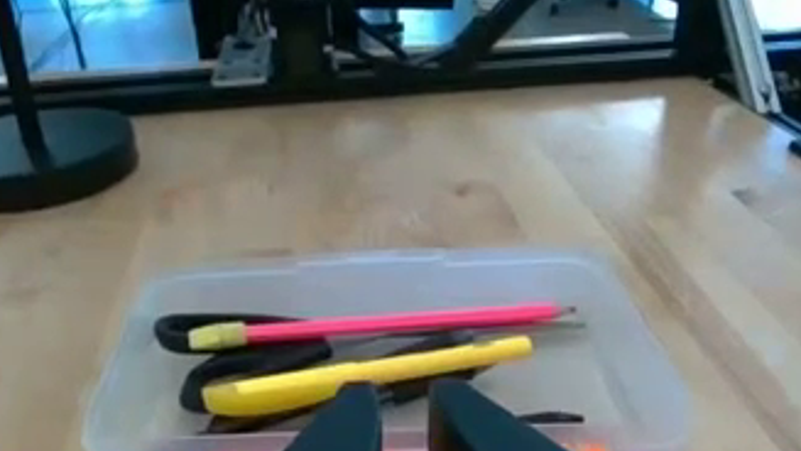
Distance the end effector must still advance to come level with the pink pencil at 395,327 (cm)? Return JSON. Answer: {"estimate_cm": 24.1}
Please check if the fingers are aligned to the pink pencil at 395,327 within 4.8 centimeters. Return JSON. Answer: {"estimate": false}
